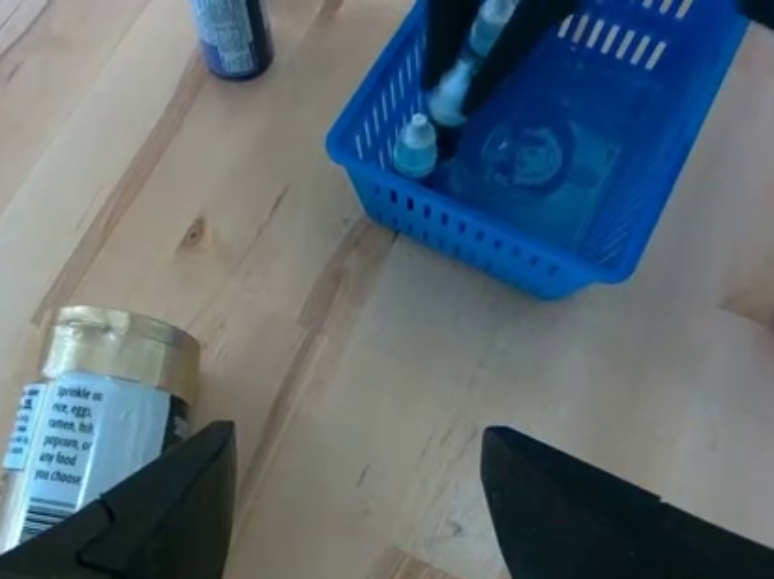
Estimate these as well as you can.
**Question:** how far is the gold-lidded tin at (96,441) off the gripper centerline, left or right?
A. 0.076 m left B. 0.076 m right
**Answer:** A

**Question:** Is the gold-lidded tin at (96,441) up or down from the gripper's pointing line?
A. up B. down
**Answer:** B

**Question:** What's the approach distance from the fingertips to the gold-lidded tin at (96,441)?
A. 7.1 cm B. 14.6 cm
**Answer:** A

